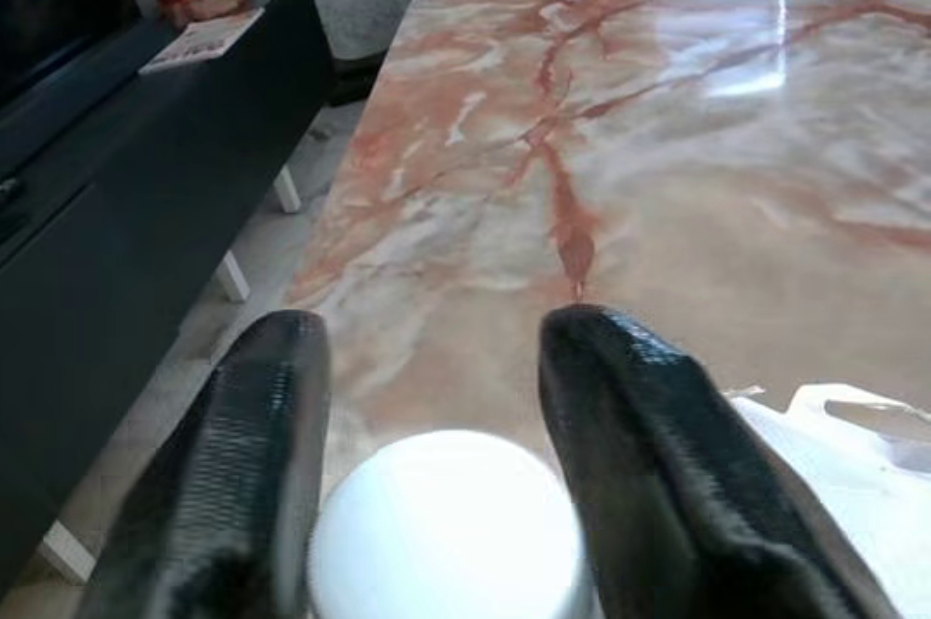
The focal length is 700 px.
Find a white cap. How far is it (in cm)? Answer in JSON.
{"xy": [450, 561], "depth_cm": 6.9}
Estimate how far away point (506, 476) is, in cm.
7.6
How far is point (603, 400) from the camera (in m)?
0.078
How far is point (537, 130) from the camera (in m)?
0.432
